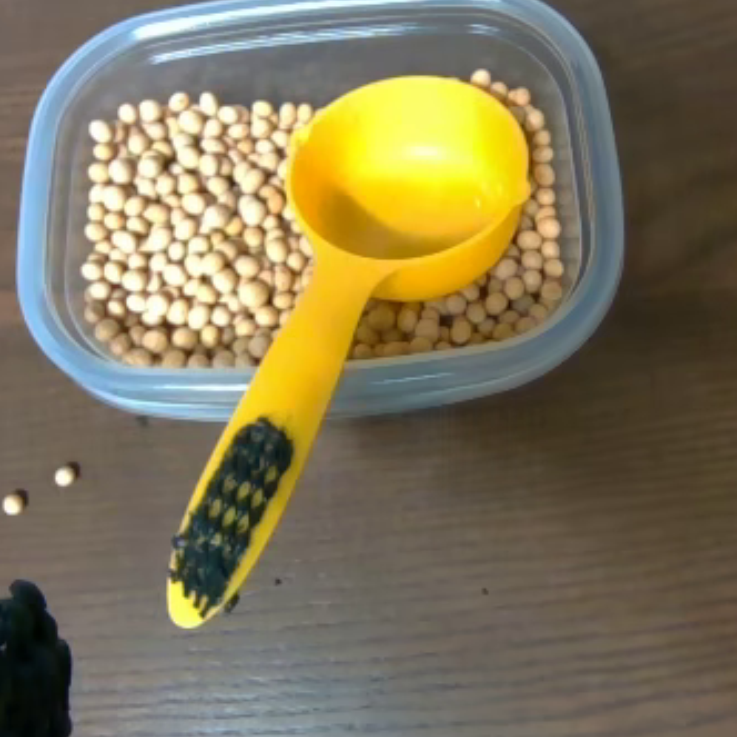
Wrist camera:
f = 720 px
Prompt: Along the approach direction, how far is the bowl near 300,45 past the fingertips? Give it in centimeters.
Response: approx. 16cm

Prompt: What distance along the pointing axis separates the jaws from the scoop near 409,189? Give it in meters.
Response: approx. 0.15m

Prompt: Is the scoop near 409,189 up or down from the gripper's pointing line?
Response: up

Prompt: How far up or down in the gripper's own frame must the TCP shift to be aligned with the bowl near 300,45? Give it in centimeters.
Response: 7cm up

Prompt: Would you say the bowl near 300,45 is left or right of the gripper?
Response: left

